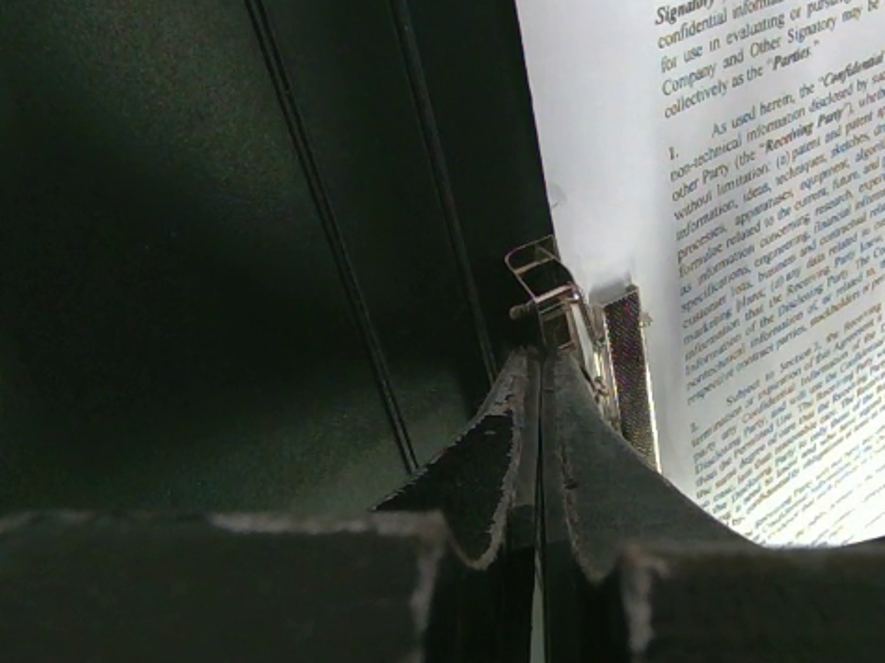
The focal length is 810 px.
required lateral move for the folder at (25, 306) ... Left.
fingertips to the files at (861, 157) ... 9.6 cm.
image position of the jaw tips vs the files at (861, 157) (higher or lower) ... Lower.
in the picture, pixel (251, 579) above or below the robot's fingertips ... Below.
